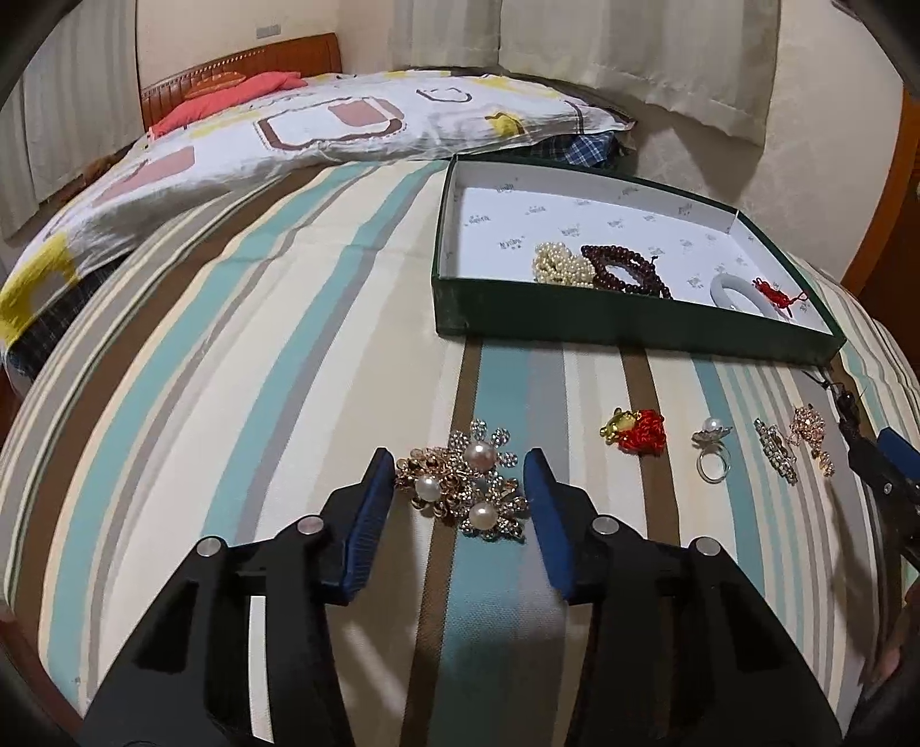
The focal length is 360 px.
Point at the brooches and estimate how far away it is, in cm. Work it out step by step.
Position in the image: (467, 486)
Opposite edges: (411, 501), (514, 478)
Apparent size = sqrt((514 - 411)^2 + (501 - 478)^2) = 106 px
Actual size ≈ 3.9 cm
Distance = focal length * actual size / apparent size = 360 * 3.9 / 106 = 13.2 cm
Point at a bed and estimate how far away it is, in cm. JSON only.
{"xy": [229, 357], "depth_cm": 16.3}
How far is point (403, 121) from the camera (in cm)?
52.0
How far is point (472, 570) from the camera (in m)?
0.108
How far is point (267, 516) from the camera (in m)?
0.114
